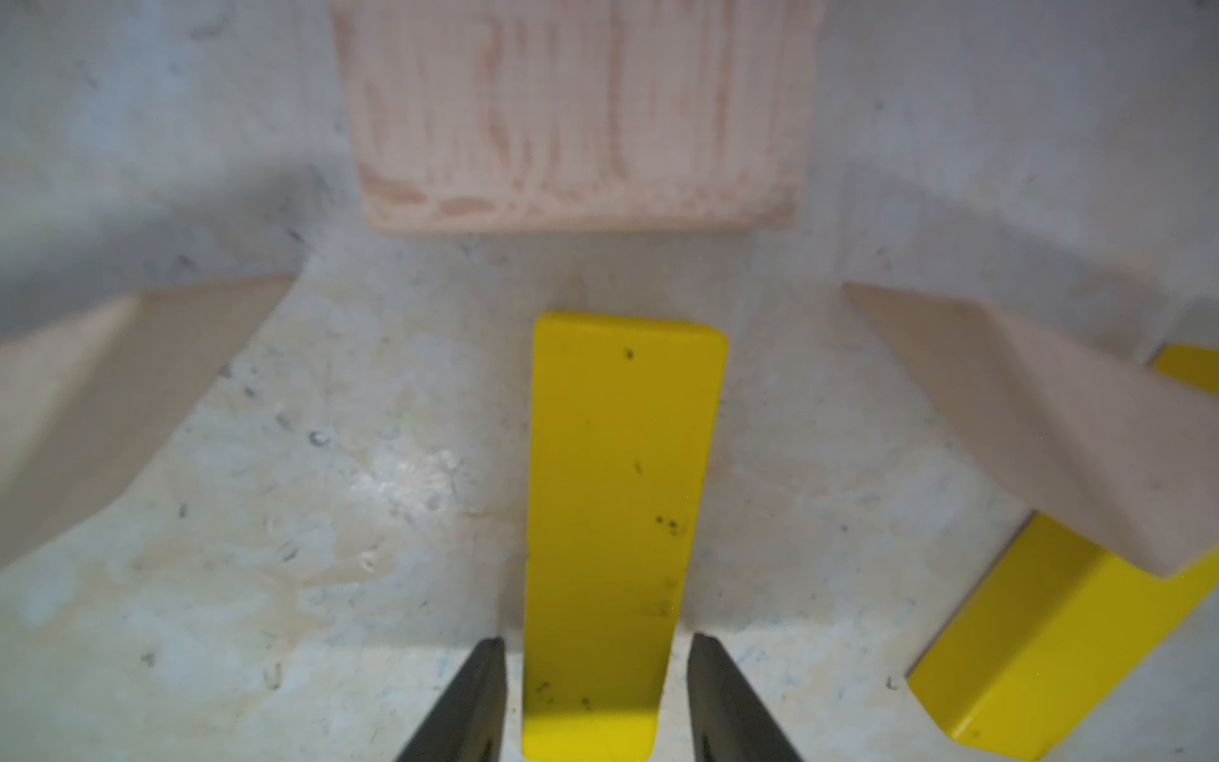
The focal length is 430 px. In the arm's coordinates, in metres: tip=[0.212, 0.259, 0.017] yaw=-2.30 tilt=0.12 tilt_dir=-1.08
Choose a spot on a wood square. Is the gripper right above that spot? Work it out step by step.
Wood square: at (574, 112)
Spot straight below the gripper: (604, 636)
Gap right in the picture ≈ -0.005 m
Gap up in the picture ≈ 0.092 m
Picture right, in the arm's axes = (cos(yaw), sin(yaw)) = (cos(-2.30), sin(-2.30)) = (-0.666, -0.746)
Picture up, in the arm's axes = (-sin(yaw), cos(yaw)) = (0.746, -0.666)
Move = gap right × picture right + gap up × picture up = -0.005 × (-0.666, -0.746) + 0.092 × (0.746, -0.666) = (0.072, -0.058) m
Target = tip + move = (0.212, 0.259) + (0.072, -0.058) = (0.284, 0.201) m
Distance to move = √(0.072² + (-0.058)²) = 0.092 m
Lined up (within 0.02 m)? 0.092 ≥ 0.02, so no
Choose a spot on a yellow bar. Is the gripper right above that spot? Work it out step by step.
Yellow bar: at (624, 496)
Spot straight below the gripper: (604, 636)
Gap right in the picture ≈ 0.002 m
Gap up in the picture ≈ 0.041 m
Picture right, in the arm's axes = (cos(yaw), sin(yaw)) = (cos(-2.30), sin(-2.30)) = (-0.666, -0.746)
Picture up, in the arm's axes = (-sin(yaw), cos(yaw)) = (0.746, -0.666)
Move = gap right × picture right + gap up × picture up = 0.002 × (-0.666, -0.746) + 0.041 × (0.746, -0.666) = (0.029, -0.029) m
Target = tip + move = (0.212, 0.259) + (0.029, -0.029) = (0.241, 0.230) m
Distance to move = √(0.029² + (-0.029)²) = 0.041 m
Lined up (within 0.02 m)? 0.041 ≥ 0.02, so no
